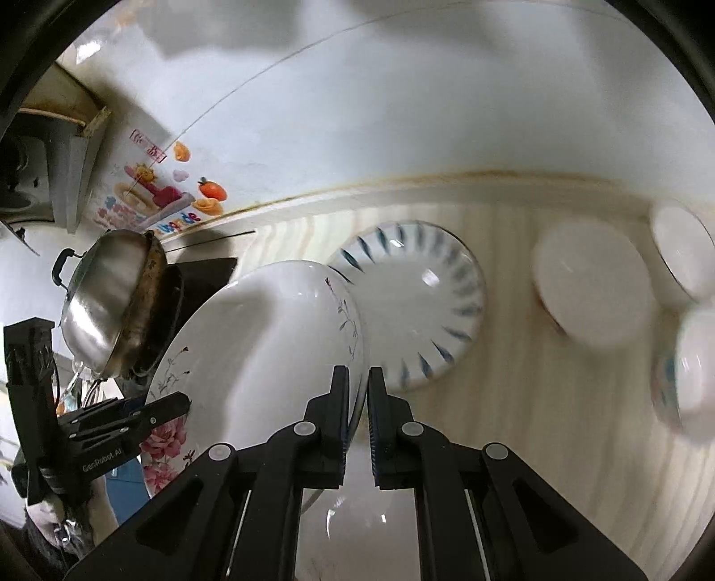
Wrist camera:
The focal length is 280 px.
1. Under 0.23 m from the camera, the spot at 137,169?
no
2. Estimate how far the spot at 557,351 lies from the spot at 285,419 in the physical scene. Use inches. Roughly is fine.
approximately 9 in
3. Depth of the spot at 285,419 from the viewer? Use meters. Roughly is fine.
approximately 0.16 m
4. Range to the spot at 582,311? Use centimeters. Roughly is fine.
approximately 19 cm
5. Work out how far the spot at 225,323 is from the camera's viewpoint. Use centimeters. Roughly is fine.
approximately 21 cm
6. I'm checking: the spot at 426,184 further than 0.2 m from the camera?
yes
